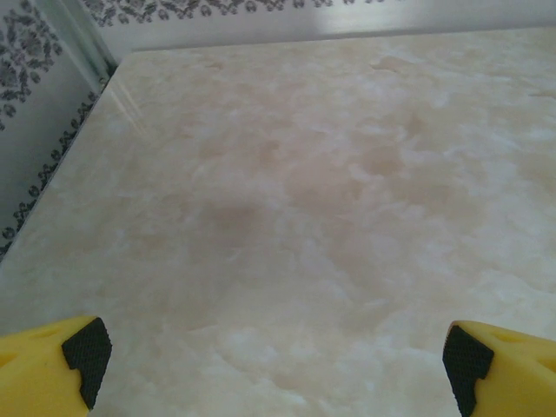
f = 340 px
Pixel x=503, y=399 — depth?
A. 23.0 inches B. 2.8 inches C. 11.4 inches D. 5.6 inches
B. 2.8 inches
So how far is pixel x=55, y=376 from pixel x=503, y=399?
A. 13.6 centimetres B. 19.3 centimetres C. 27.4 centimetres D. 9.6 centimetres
D. 9.6 centimetres
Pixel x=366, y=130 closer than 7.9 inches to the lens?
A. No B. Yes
A. No
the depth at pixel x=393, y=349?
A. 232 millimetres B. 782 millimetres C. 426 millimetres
A. 232 millimetres
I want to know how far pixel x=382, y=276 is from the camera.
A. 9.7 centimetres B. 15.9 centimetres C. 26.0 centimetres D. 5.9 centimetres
C. 26.0 centimetres
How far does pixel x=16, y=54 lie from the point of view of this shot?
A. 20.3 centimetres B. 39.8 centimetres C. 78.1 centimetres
B. 39.8 centimetres
